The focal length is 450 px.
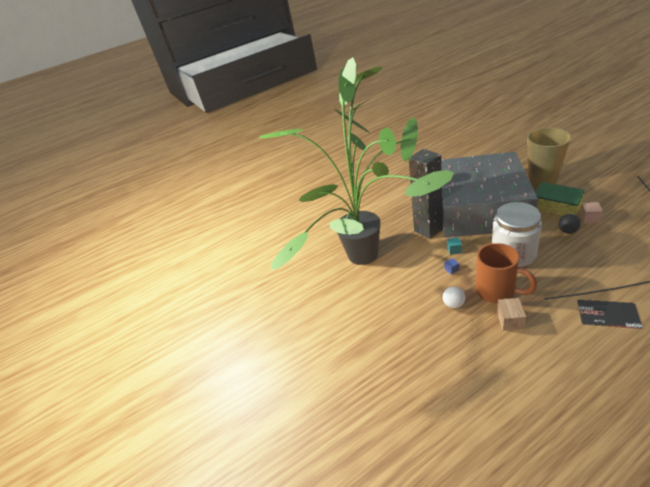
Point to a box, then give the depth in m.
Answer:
(429,202), 0.881 m

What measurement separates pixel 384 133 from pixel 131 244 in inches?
28.53

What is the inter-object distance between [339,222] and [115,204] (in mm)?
829

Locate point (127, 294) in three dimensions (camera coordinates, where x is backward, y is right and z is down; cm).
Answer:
(-98.7, -43.1, 11.1)

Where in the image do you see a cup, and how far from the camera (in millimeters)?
(546, 157), 938 millimeters

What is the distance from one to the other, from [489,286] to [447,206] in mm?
198

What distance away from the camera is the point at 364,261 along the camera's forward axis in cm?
90.7

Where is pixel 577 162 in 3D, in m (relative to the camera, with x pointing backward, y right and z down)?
(-1.048, 0.605, -0.193)

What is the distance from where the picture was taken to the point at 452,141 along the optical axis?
1.231 m

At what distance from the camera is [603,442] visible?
57.3cm

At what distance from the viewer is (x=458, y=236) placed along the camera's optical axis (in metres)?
0.927

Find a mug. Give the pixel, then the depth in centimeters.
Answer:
(502,278), 73.8 centimeters

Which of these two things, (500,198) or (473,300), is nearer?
(473,300)

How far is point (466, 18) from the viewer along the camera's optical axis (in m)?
2.061

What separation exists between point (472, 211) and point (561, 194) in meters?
0.201

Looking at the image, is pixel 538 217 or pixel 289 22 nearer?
pixel 538 217

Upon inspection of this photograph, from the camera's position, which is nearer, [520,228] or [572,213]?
[520,228]

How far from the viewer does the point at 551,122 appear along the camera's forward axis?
1.212 metres

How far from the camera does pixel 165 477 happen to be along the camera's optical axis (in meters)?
0.652

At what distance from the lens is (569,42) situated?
5.336 ft
